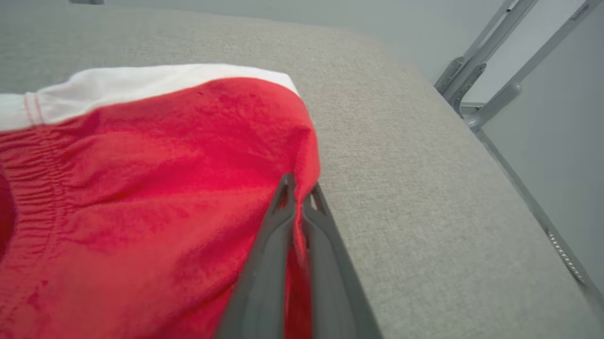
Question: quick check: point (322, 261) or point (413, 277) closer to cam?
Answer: point (322, 261)

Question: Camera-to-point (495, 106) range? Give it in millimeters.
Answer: about 668 millimeters

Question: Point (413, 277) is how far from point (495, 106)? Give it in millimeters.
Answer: about 780 millimeters

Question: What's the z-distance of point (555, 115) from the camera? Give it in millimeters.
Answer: about 523 millimeters

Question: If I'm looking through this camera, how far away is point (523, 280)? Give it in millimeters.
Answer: about 147 millimeters

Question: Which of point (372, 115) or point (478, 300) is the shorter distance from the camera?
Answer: point (478, 300)

